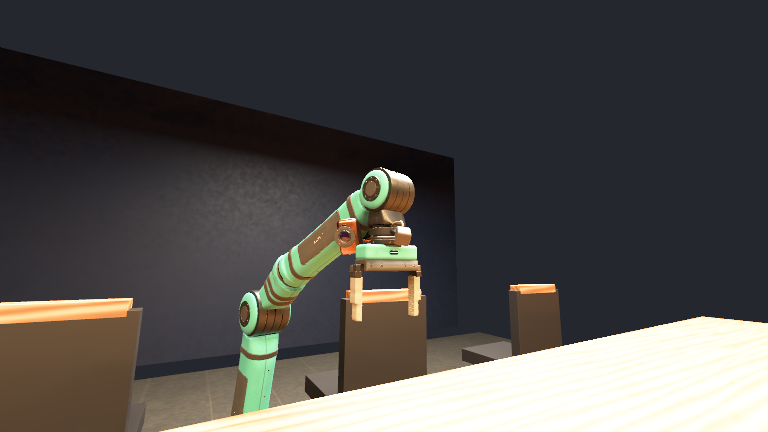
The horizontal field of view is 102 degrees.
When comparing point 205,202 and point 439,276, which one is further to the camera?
point 439,276

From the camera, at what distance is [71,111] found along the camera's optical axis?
4.170 metres

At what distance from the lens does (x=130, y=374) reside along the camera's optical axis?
92.1 centimetres

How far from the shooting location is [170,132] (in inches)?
185.82

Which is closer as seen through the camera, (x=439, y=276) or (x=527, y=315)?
(x=527, y=315)

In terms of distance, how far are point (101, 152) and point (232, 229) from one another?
1.940m

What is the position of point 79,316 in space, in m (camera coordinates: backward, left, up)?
(-0.882, 0.857, -0.283)

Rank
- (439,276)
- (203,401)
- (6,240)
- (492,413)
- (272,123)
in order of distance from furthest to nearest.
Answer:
(439,276), (272,123), (6,240), (203,401), (492,413)

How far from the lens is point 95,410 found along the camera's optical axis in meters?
0.874

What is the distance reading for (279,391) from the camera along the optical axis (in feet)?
11.139

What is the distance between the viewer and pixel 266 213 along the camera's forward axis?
528.2 cm

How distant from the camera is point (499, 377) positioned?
2.920 ft

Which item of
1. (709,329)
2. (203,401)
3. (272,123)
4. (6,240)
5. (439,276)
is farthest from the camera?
(439,276)

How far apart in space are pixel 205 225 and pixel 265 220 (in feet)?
2.884

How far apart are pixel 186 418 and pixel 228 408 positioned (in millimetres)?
341

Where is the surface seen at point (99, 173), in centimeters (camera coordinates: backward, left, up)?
(-423.5, 384.9, 57.5)

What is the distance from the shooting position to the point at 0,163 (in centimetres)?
377.5

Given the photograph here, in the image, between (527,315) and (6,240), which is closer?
(527,315)

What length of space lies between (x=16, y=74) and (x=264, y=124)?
296.9 cm

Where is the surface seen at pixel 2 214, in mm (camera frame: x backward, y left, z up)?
(-3730, 4545, 18)

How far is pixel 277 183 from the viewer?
17.852ft

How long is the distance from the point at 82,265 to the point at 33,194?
102.8 cm

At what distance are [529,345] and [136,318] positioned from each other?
6.218 ft
